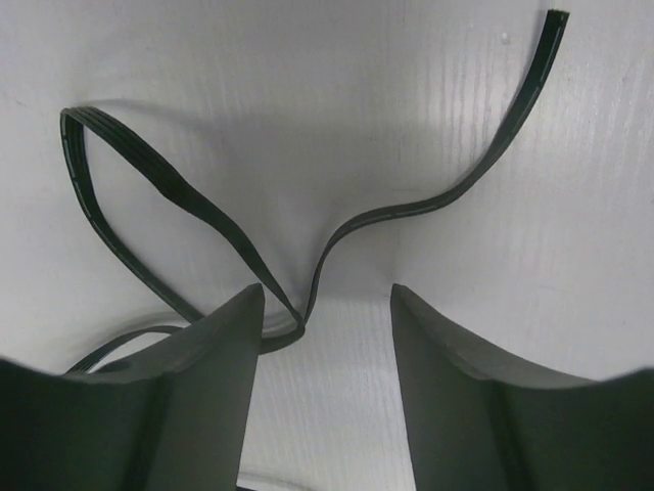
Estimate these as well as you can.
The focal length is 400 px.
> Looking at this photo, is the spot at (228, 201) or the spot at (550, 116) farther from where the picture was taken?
spot at (228, 201)
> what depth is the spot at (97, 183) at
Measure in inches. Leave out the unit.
6.0
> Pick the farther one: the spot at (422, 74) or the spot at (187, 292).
spot at (187, 292)
